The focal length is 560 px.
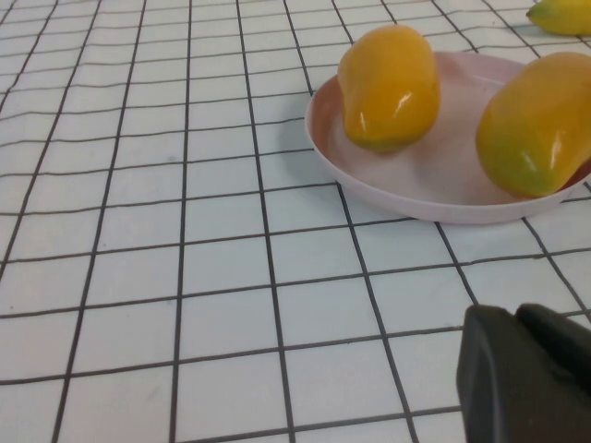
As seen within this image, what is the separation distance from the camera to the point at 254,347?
262 mm

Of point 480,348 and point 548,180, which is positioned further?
point 548,180

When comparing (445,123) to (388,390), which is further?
(445,123)

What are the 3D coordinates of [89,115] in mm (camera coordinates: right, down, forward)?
(-155, -87, 430)

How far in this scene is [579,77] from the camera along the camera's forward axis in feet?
0.990

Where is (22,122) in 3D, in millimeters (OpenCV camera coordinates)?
(-205, -81, 428)

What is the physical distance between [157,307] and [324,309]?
0.278ft

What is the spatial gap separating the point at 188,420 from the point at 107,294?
8.9 cm

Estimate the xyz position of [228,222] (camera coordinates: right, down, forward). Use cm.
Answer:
(-3.7, -0.4, 32.8)

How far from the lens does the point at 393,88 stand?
0.325 metres

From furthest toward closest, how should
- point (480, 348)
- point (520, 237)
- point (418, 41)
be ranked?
point (418, 41), point (520, 237), point (480, 348)

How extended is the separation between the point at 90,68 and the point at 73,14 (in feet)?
0.460

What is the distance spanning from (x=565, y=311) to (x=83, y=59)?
440 mm

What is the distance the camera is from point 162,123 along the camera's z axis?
41.5cm

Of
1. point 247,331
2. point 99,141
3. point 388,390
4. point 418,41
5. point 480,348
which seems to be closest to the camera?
point 480,348

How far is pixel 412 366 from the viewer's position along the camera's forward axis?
24.9 cm

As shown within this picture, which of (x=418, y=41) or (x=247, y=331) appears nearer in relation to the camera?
(x=247, y=331)

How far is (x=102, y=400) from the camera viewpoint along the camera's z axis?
0.246 metres

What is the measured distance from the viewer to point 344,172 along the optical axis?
1.159ft

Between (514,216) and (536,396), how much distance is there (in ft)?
0.806

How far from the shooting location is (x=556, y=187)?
0.941 ft

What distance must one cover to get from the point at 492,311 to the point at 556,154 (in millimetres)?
201

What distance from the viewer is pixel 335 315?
0.273 metres
